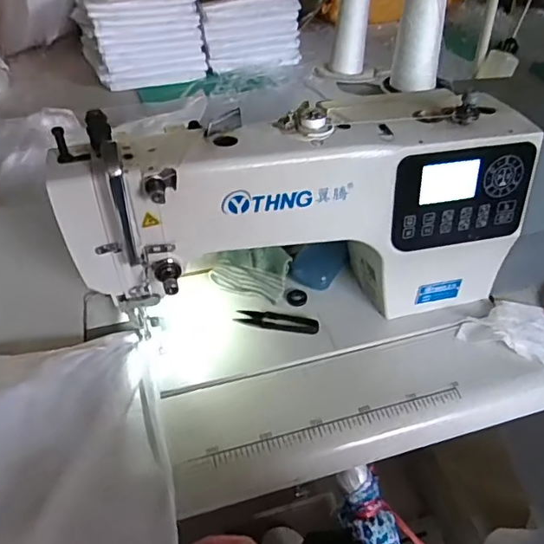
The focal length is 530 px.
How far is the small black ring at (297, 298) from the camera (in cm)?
64.6
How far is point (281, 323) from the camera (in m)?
0.611
